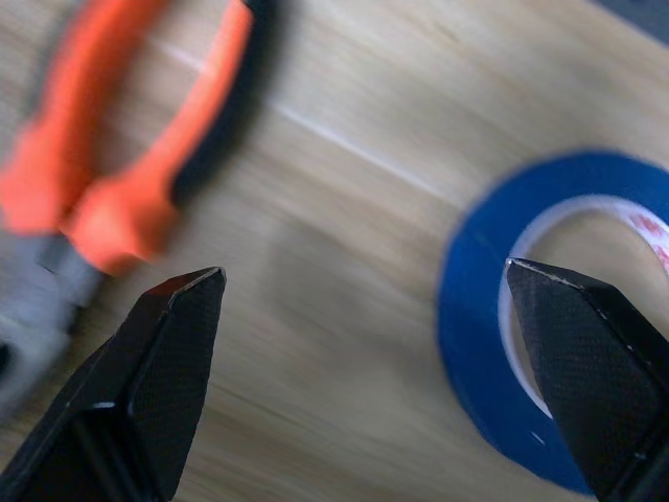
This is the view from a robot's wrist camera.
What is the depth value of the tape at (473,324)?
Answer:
13.5cm
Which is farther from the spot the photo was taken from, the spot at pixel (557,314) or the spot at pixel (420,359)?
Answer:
The spot at pixel (420,359)
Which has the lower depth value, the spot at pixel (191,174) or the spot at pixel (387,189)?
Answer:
The spot at pixel (191,174)
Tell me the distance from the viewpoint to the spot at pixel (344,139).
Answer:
13.9cm
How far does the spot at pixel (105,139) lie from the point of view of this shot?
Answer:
12.1cm
